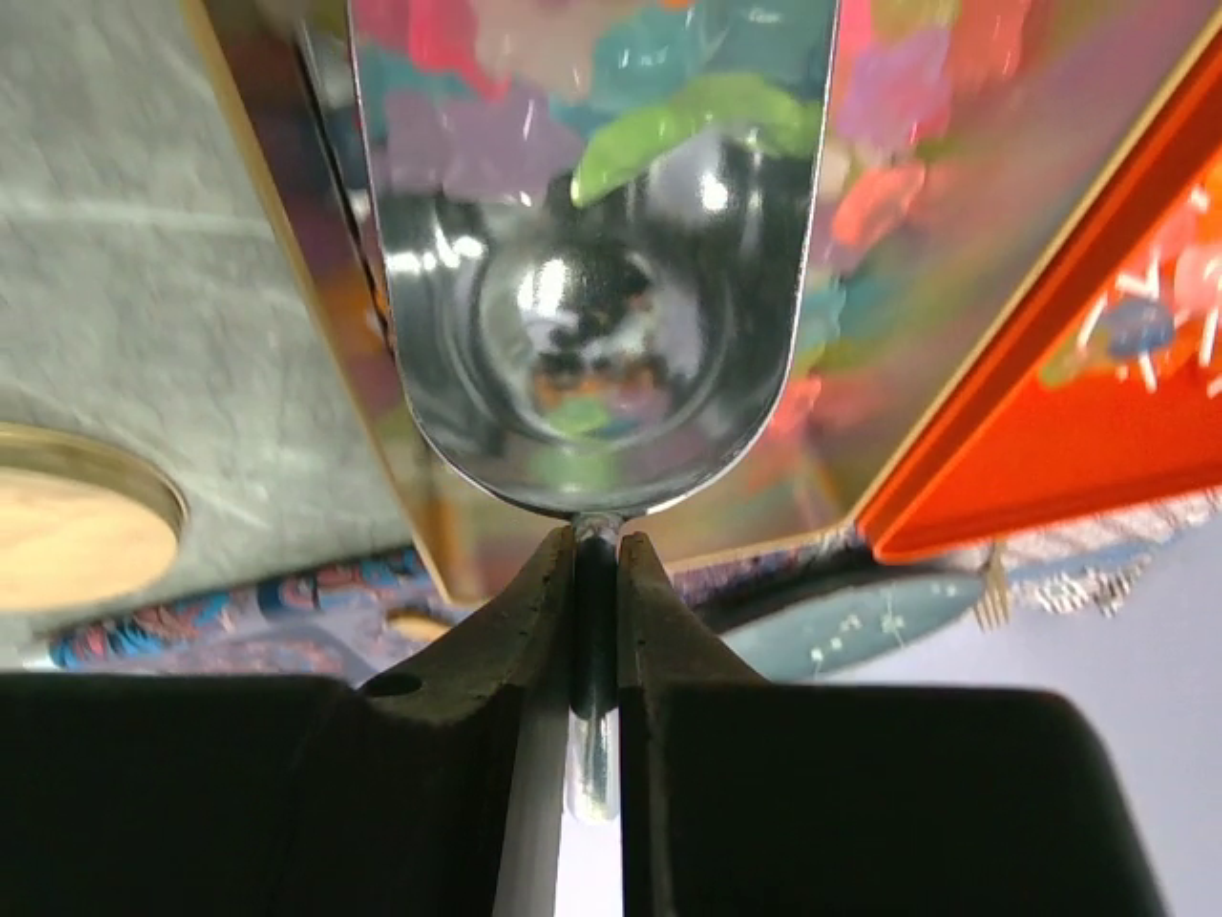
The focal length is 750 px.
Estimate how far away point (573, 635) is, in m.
0.104
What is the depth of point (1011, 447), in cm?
24.8
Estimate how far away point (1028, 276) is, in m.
0.130
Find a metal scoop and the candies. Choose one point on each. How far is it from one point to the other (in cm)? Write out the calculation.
Metal scoop: at (592, 325), depth ≈ 10.9 cm
Candies: at (669, 115), depth ≈ 9.8 cm
Offset in the image plane ≈ 2.8 cm
Depth offset = 10.9 − 9.8 = 1.1 cm
Total distance = √(offset in the image plane² + depth offset²) = √(2.8² + 1.1²) = 3.0 cm
